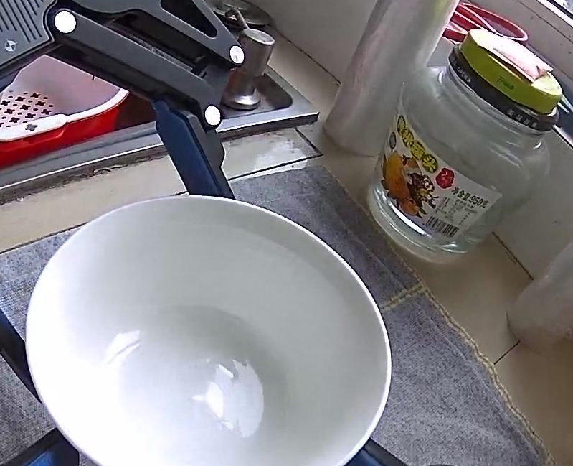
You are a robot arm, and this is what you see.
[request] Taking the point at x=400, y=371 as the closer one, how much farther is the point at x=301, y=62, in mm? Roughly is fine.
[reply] About 225 millimetres
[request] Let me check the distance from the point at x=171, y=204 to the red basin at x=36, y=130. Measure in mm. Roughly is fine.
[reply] About 208 millimetres
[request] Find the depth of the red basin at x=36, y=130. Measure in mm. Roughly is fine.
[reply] About 318 millimetres
